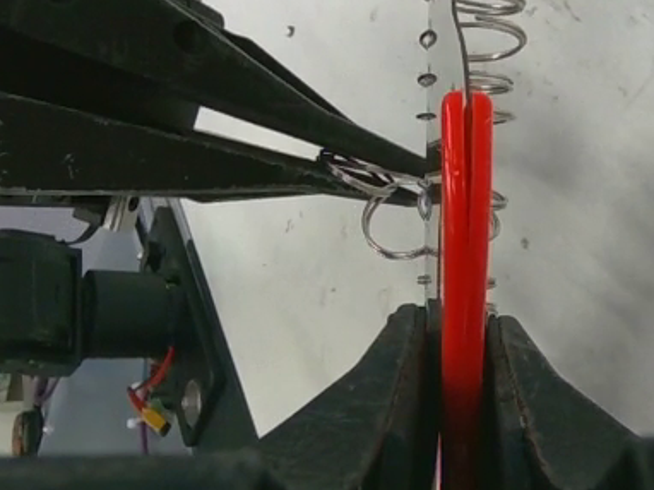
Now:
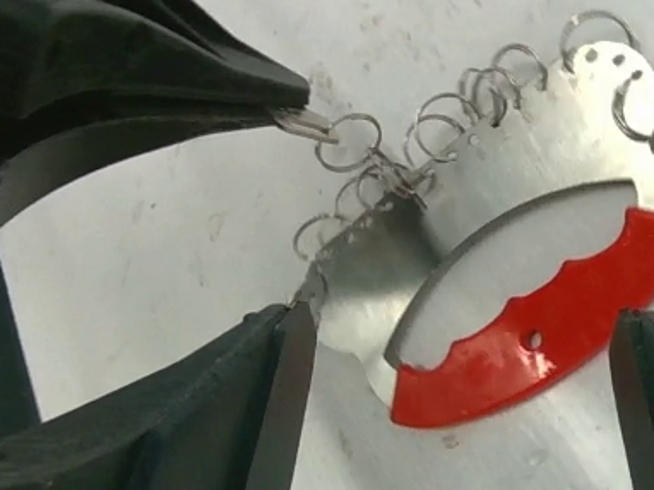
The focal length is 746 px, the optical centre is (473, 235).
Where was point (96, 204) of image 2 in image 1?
[291, 295]
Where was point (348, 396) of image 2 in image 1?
hidden
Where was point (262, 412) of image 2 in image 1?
on the gripper
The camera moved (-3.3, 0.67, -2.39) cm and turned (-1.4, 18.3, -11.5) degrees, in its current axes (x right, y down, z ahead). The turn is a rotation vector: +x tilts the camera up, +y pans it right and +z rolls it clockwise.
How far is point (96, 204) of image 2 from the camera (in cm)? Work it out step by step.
Same point in image 1: (291, 295)
Lens distortion: small
With the camera's turn undone = (291, 295) rotated by (1.4, -18.3, 11.5) degrees = (1, 215)
Parallax in x = 1 − 96 = -95 px
Pixels from centre = 1 − 473 = -472 px
Depth = (focal length × move right − pixels from centre × move ahead) ÷ parallax = (746 × (-3.3) − (-472) × (-2.39)) ÷ (-95) = (-2461.8 − 1128.08) ÷ (-95) = -3589.88 ÷ (-95) = 37.8 cm
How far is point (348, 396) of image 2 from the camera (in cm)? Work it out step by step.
Same point in image 1: hidden, so can't triangulate
Depth by eye ≈ 27.2 cm
